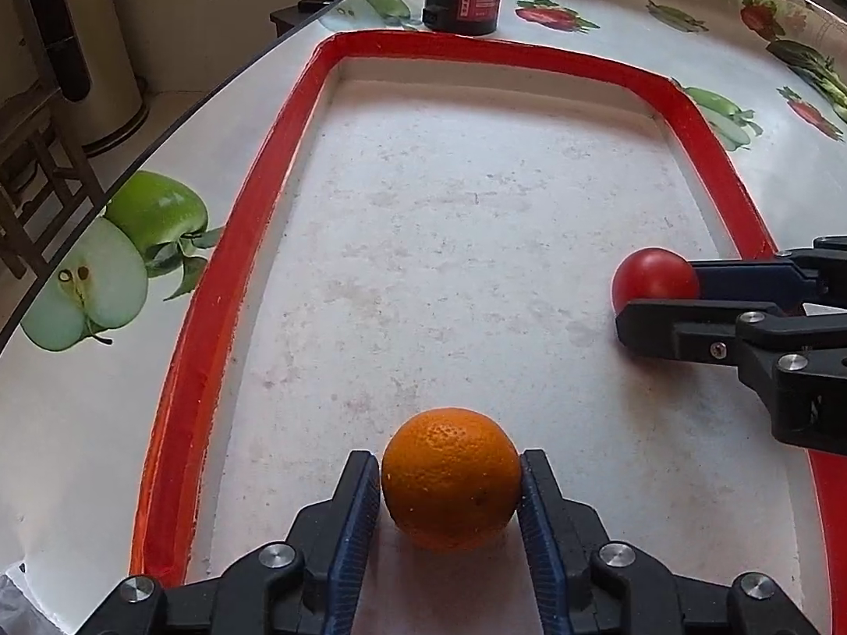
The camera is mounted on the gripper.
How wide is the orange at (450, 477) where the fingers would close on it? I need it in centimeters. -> The orange at (450, 477): about 3.3 cm.
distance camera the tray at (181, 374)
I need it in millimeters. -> Estimated at 113 mm.
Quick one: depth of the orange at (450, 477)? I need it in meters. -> Estimated at 0.101 m.
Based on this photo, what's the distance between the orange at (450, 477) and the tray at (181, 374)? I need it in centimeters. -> It's about 7.5 cm.
